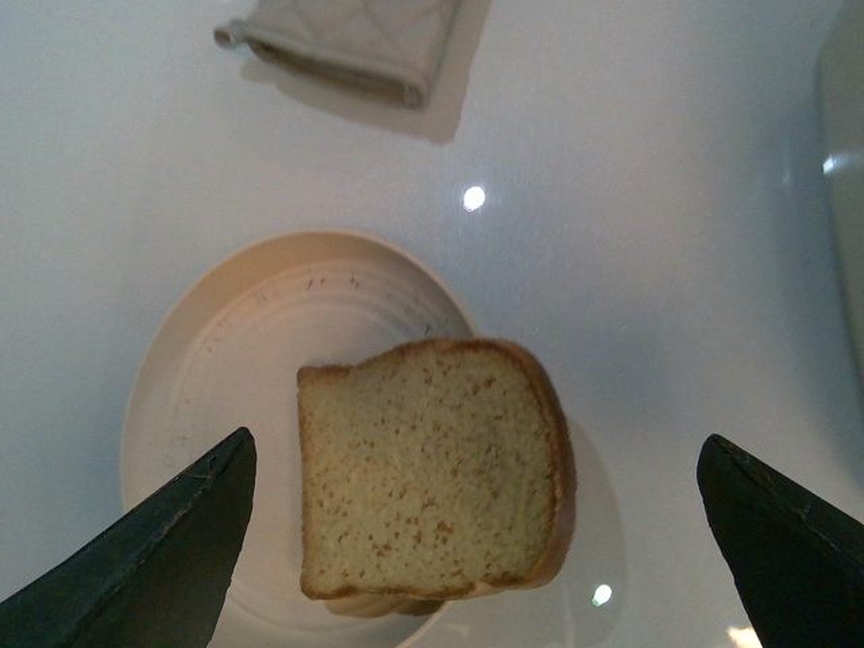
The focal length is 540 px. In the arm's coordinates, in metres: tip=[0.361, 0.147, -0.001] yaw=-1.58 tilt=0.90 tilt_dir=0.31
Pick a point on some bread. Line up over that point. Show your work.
Bread: pixel (439, 475)
Where the gripper would land: (557, 477)
Error right in the image: about -0.050 m
Error up in the image: about 0.002 m
Image right, in the arm's axes = (cos(yaw), sin(yaw)) = (cos(-1.58), sin(-1.58)) = (-0.009, -1.000)
Image up, in the arm's axes = (-sin(yaw), cos(yaw)) = (1.000, -0.009)
Move = error right * image right + error up * image up = -0.050 * (-0.009, -1.000) + 0.002 * (1.000, -0.009) = (0.002, 0.050) m
Goal = tip + move = (0.361, 0.147) + (0.002, 0.050) = (0.363, 0.197) m
Distance to move = sqrt(0.002^2 + 0.050^2) = 0.050 m
Lined up before moving (within 0.02 m)? 0.050 >= 0.02, so no
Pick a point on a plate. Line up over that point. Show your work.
Plate: pixel (304, 297)
Where the gripper would land: (557, 477)
Error right in the image: about -0.142 m
Error up in the image: about 0.101 m
Image right, in the arm's axes = (cos(yaw), sin(yaw)) = (cos(-1.58), sin(-1.58)) = (-0.009, -1.000)
Image up, in the arm's axes = (-sin(yaw), cos(yaw)) = (1.000, -0.009)
Move = error right * image right + error up * image up = -0.142 * (-0.009, -1.000) + 0.101 * (1.000, -0.009) = (0.102, 0.141) m
Goal = tip + move = (0.361, 0.147) + (0.102, 0.141) = (0.463, 0.288) m
Distance to move = sqrt(0.102^2 + 0.141^2) = 0.174 m
Lined up before moving (within 0.02 m)? 0.174 >= 0.02, so no
